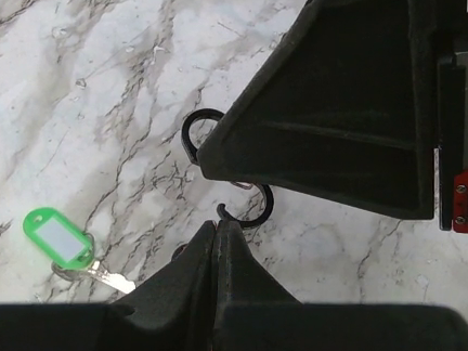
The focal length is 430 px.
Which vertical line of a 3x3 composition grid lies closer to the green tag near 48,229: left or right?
left
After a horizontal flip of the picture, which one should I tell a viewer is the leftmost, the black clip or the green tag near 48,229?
the black clip
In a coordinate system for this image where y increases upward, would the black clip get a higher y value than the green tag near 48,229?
yes
